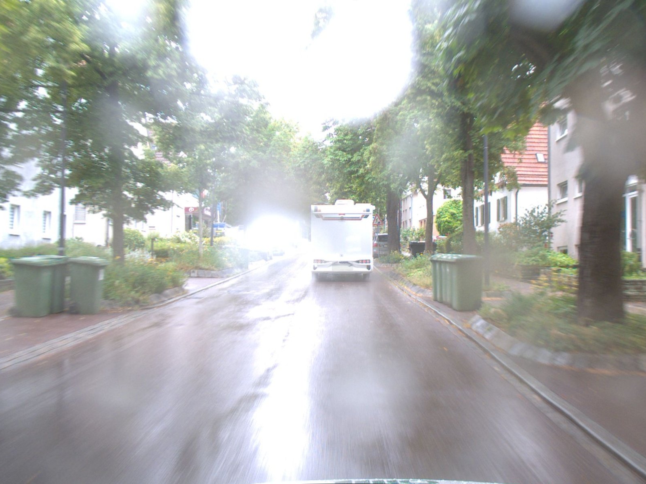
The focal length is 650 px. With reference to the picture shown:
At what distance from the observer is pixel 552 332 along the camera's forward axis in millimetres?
7948

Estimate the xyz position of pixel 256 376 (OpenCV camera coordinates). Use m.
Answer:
(-0.73, 1.41, 7.19)

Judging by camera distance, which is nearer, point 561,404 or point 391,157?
point 561,404

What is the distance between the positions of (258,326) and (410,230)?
165ft

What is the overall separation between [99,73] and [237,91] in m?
3.65

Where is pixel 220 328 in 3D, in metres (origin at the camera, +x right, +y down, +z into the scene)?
(-1.74, 1.40, 11.16)

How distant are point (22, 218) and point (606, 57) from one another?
25076 millimetres

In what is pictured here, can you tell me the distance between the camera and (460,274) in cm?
1281

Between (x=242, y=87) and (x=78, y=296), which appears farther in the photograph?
(x=242, y=87)

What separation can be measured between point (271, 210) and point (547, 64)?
157ft

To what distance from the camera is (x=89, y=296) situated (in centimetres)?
1289

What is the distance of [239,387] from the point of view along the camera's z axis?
6814 millimetres

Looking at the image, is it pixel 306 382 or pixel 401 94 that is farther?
pixel 401 94

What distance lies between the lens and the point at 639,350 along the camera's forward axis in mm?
7331

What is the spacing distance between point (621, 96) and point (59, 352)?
7781 millimetres

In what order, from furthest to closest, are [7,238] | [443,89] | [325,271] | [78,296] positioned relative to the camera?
1. [7,238]
2. [325,271]
3. [78,296]
4. [443,89]

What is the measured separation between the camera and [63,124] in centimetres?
1609

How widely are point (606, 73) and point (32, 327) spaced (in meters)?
9.44

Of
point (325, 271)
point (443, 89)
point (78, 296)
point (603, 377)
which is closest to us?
point (603, 377)

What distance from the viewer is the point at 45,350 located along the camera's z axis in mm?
9250

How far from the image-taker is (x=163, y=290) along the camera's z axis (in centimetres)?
1600

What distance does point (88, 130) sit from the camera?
15730 mm

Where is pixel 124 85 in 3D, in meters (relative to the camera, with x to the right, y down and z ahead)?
(-5.12, -3.85, 17.03)
